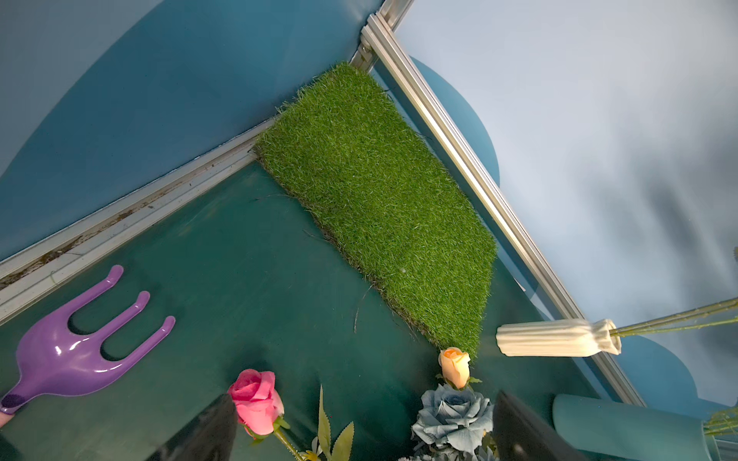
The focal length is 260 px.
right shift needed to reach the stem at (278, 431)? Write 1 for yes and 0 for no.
0
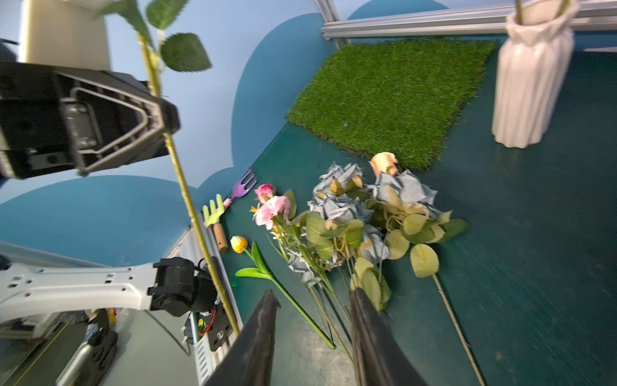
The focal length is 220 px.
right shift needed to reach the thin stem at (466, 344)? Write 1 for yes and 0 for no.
1
